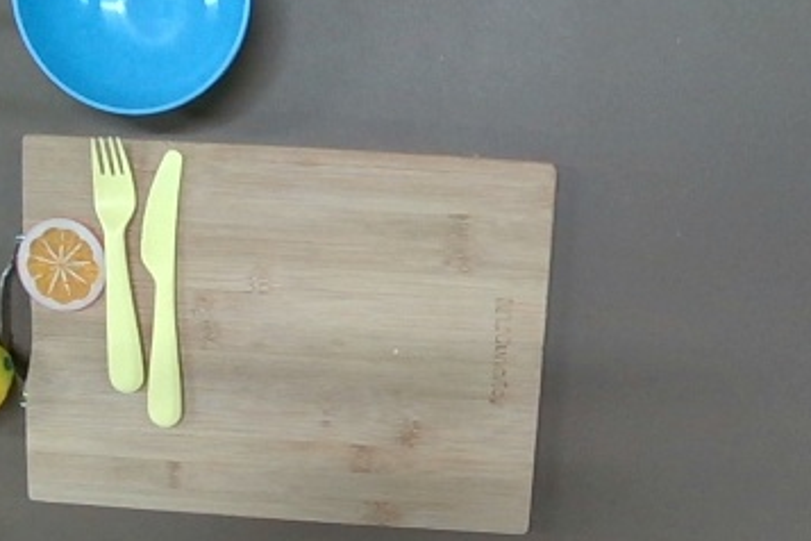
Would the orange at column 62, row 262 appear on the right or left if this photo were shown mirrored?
right

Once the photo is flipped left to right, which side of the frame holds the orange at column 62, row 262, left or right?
right

